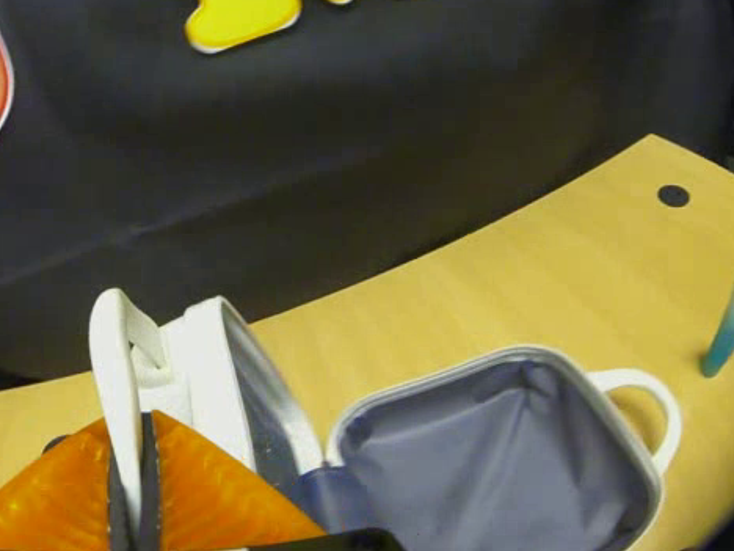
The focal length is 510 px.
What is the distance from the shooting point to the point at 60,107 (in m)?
0.380

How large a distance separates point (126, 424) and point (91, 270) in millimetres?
445

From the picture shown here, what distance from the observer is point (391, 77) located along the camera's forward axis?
1.700 feet

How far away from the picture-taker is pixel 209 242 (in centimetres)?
52.7

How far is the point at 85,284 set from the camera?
49.3 centimetres

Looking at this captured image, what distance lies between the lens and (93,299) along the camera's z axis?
50.8 centimetres

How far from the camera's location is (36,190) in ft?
1.353

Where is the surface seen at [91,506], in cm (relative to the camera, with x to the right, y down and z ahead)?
(-5.0, 5.8, 8.5)

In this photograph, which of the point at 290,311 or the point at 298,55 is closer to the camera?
the point at 298,55

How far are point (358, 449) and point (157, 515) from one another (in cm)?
34.9

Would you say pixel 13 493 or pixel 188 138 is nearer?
pixel 13 493

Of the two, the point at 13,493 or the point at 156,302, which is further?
the point at 156,302

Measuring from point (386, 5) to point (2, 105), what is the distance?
0.421 m

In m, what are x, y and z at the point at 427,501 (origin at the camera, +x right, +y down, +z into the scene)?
(0.072, 0.210, 0.388)

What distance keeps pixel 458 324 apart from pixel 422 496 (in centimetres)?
22.6

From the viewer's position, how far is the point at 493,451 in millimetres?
417

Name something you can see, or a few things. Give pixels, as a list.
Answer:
- handle [643,399]

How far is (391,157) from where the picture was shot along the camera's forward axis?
570 mm
